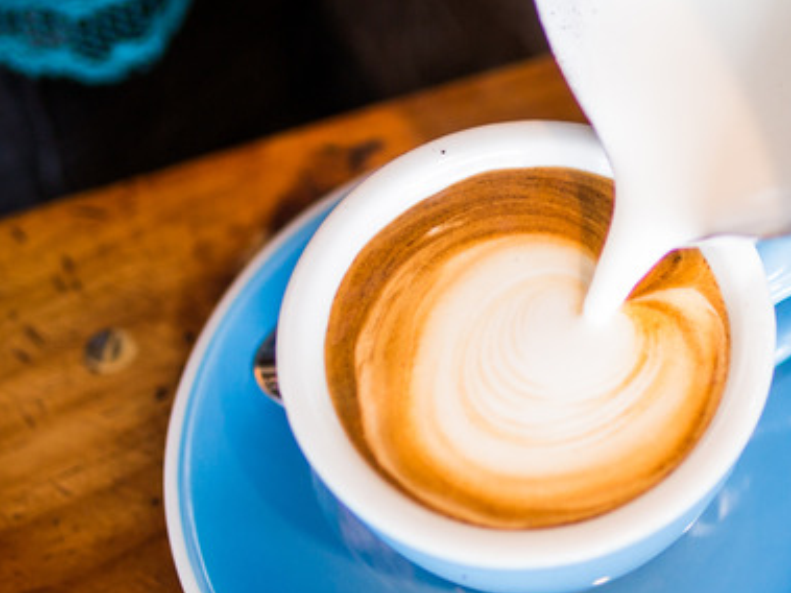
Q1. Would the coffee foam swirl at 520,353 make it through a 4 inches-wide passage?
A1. yes

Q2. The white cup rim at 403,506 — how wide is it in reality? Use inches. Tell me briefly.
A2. The white cup rim at 403,506: about 3.6 inches.

